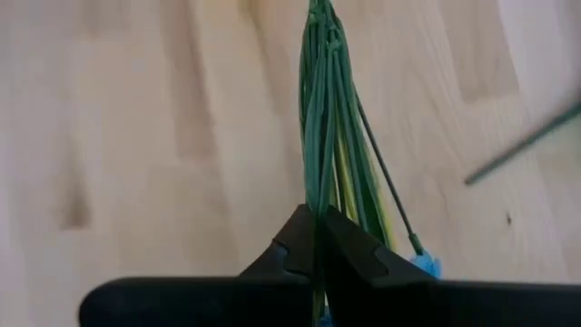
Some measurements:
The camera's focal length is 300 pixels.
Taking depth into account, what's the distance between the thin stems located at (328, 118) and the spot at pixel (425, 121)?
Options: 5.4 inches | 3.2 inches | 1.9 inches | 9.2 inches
5.4 inches
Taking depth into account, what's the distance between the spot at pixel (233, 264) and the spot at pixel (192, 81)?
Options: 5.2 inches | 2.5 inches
5.2 inches
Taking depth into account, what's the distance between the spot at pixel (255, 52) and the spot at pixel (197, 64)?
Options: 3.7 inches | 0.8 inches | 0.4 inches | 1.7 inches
1.7 inches
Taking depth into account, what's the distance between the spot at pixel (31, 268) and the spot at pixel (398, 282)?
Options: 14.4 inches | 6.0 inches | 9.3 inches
9.3 inches
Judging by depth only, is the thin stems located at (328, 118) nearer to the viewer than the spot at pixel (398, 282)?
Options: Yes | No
No
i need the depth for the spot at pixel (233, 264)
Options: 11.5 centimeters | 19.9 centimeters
19.9 centimeters
